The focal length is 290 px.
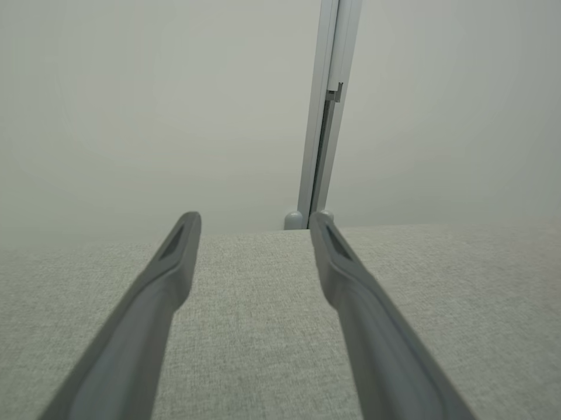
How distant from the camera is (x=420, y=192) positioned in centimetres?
67.4

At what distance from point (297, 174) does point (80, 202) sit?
1.383ft

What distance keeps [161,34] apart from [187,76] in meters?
0.070

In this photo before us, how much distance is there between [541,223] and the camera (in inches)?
14.92

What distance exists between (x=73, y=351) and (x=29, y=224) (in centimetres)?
50.6

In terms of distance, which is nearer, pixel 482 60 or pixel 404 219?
pixel 482 60

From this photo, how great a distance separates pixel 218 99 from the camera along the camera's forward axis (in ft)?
1.593

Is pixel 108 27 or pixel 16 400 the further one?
pixel 108 27

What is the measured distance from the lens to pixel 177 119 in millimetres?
485

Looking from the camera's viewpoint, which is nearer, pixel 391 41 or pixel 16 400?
pixel 16 400

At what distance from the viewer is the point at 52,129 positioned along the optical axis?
0.447 meters

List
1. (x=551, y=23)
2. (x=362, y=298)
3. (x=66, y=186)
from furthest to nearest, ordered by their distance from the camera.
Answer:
(x=551, y=23)
(x=66, y=186)
(x=362, y=298)

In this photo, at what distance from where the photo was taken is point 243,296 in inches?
8.37

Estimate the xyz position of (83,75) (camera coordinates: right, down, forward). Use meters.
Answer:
(-0.313, -0.215, 0.423)

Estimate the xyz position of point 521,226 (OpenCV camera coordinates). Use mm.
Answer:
(302, 21, 367)

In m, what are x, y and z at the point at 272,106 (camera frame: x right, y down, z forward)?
(-0.015, -0.187, 0.512)

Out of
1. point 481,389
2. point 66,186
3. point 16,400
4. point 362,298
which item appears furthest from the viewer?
point 66,186

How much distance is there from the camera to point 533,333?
196 millimetres

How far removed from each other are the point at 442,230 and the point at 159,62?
1.557ft

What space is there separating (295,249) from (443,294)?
126 mm

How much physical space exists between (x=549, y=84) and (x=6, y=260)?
95.7cm

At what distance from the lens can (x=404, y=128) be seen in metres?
0.590

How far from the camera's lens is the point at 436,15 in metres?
0.499
